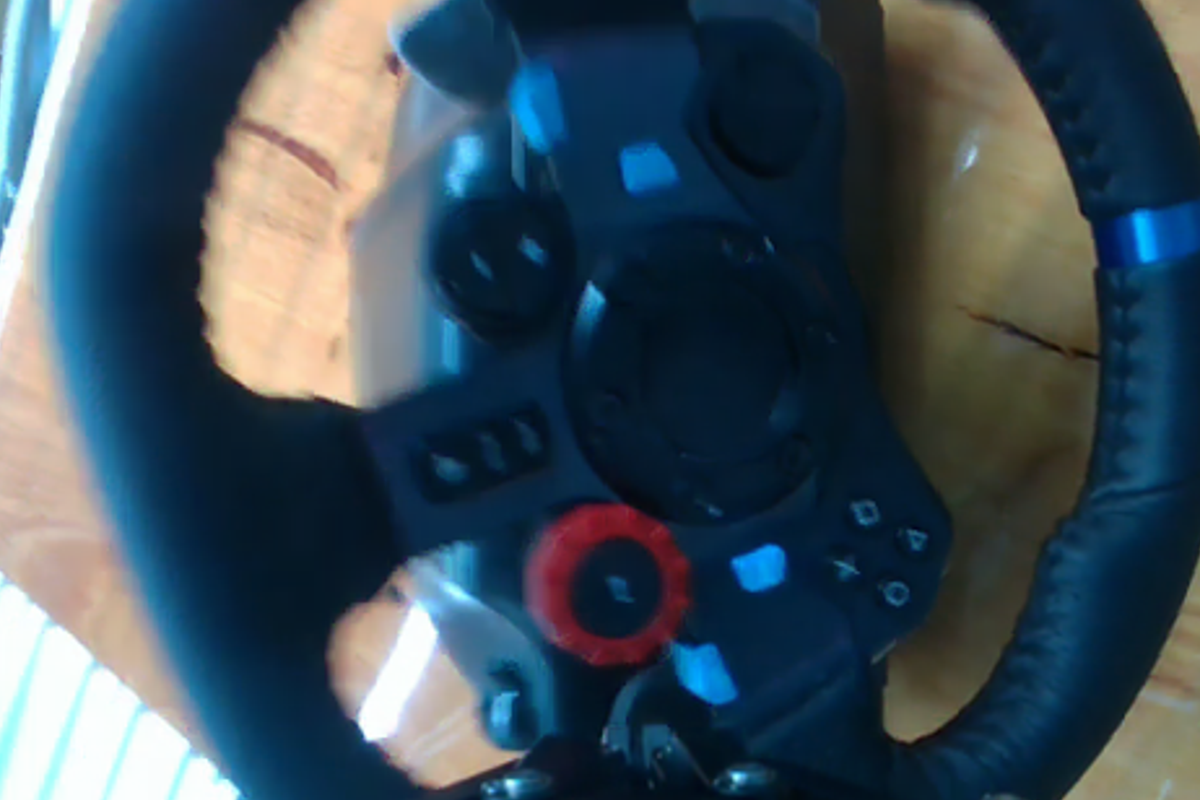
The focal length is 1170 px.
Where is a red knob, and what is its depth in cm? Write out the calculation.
Position in the image: (609, 575)
Edges: (536, 548), (678, 619)
Apparent span = √((678 − 536)² + (619 − 548)²) = 159 px
Physical span ≈ 3.6 cm
Depth = focal length × physical span / apparent span = 1170 × 3.6 / 159 = 26.5 cm
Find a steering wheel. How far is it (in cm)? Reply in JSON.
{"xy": [274, 497], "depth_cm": 22.4}
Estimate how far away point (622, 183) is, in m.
0.260
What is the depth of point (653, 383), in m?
0.264
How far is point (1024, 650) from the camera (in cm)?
30.1
